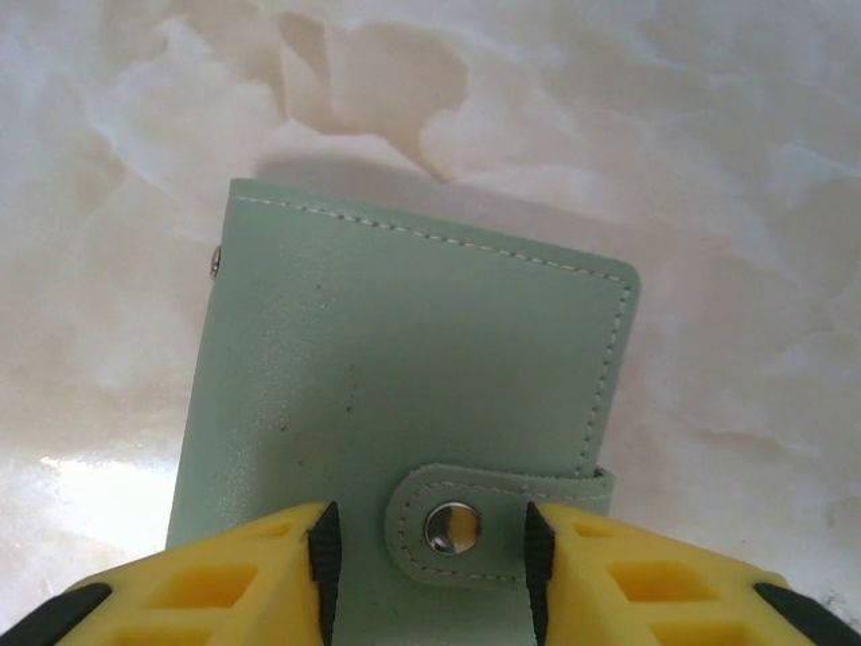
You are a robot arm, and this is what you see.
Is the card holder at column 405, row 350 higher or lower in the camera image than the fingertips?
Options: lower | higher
higher
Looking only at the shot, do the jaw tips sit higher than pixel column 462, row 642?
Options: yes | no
yes
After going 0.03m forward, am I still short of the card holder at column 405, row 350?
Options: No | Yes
No
